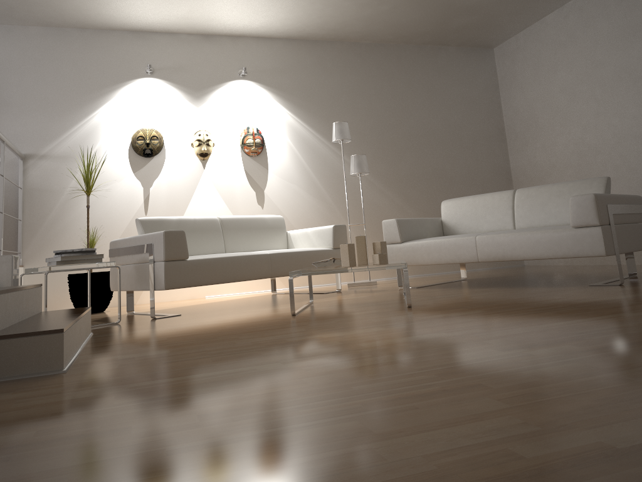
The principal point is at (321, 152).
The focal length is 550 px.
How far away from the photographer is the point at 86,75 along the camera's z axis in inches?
219

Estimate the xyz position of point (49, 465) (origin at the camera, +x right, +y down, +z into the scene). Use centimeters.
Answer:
(-50, 57, 101)

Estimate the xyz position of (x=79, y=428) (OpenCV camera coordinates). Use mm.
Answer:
(-542, 618, 1232)

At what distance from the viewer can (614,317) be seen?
2178mm

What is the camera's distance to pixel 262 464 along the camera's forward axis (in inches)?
36.7

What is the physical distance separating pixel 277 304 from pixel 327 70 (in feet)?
10.3

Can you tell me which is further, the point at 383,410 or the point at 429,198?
the point at 429,198

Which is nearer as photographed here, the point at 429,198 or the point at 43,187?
the point at 43,187

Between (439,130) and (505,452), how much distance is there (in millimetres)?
5982

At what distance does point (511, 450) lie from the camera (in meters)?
0.90

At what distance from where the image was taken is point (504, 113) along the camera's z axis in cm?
703

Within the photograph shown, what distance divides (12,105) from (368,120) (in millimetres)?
3711

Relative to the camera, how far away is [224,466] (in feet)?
3.07

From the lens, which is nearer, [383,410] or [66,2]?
[383,410]

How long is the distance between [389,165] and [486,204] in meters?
1.86

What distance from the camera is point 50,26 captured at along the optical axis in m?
5.52

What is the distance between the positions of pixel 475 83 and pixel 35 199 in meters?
5.19

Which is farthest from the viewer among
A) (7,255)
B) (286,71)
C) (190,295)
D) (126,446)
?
(286,71)

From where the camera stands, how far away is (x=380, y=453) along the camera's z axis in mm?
937

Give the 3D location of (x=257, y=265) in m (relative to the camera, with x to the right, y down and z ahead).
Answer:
(-0.48, 0.85, 4.15)

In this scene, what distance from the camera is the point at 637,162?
5.18 metres

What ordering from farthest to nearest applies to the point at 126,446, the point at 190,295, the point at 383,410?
the point at 190,295, the point at 383,410, the point at 126,446

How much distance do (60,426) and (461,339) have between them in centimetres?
132
